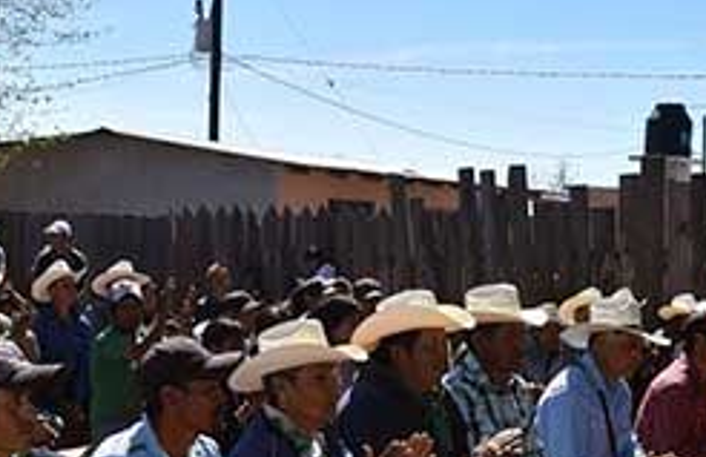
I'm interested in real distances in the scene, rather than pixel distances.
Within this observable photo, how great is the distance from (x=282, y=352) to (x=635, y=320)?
2.42 metres

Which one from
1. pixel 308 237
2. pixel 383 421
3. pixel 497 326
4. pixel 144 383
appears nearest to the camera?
pixel 144 383

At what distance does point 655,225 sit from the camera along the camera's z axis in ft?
38.7

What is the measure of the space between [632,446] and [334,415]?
2108 mm

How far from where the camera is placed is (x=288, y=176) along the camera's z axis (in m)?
24.6

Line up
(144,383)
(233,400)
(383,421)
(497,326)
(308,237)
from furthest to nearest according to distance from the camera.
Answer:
(308,237), (233,400), (497,326), (383,421), (144,383)

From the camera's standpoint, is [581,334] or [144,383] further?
[581,334]

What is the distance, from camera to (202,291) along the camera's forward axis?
1604 centimetres

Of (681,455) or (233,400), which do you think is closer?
(681,455)

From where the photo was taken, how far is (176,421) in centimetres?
442

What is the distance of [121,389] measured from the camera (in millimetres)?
8385

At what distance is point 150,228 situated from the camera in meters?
17.9

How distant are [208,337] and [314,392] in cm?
229

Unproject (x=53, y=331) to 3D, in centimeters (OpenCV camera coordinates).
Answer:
(-200, 69, 1003)

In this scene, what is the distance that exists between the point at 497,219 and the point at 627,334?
6.31m

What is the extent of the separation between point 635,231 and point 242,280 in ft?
18.2

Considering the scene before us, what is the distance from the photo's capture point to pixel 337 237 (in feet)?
48.8

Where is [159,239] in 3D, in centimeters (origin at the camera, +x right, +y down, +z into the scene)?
(-227, 13, 1778)

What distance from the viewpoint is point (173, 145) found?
2534 centimetres

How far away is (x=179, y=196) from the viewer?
25420 mm

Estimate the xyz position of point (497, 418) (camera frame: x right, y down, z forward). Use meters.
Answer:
(0.58, 0.77, 6.23)

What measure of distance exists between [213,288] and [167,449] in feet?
27.8
